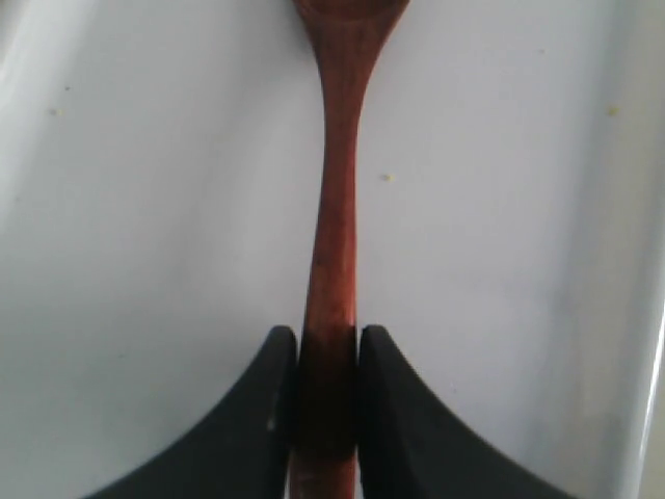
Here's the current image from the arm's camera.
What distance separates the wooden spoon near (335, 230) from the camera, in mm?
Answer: Approximately 115 mm
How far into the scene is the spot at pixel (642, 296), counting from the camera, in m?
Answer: Approximately 0.150 m
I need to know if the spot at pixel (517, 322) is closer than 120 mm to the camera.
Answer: No
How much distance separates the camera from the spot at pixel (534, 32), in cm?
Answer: Approximately 16.4 cm
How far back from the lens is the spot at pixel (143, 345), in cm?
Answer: Approximately 14.1 cm
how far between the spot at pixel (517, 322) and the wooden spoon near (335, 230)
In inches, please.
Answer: Approximately 2.7 in
